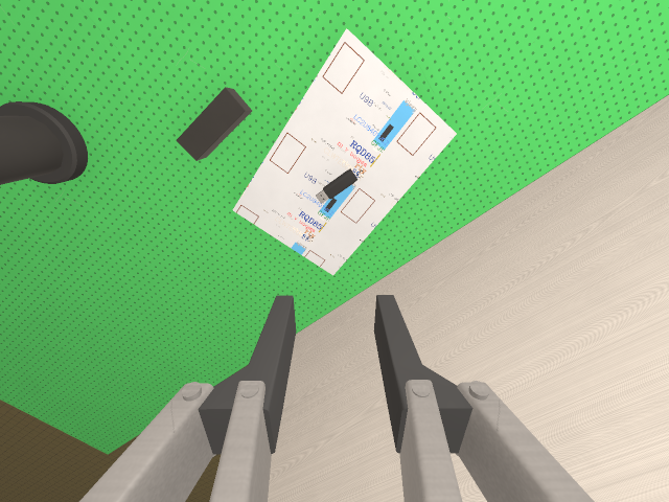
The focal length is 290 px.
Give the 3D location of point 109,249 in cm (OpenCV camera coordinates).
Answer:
(-32.2, -0.2, 41.0)

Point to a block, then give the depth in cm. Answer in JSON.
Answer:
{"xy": [214, 123], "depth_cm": 31.2}

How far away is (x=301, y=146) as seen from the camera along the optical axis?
0.325m

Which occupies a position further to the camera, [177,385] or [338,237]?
[177,385]

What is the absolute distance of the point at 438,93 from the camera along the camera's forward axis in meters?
0.329

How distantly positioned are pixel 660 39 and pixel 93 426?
1.059 meters

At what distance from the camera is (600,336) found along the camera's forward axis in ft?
1.645

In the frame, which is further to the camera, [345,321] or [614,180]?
[345,321]

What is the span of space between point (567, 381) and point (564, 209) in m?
0.484

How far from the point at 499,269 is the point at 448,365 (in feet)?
0.971

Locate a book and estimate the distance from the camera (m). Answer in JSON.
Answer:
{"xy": [336, 141], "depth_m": 0.323}

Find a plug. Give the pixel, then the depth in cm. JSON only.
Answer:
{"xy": [337, 186], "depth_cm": 33.5}

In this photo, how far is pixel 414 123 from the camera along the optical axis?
316mm

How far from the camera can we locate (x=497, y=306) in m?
0.678

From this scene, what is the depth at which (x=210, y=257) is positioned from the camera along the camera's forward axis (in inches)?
16.45

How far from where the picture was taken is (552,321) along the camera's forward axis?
57.2cm

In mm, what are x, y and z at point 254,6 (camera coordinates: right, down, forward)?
(-82, -250, 293)

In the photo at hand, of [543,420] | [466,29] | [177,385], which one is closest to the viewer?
[466,29]

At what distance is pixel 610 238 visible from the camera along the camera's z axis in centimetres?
62.0

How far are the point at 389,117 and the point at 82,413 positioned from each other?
2.521ft
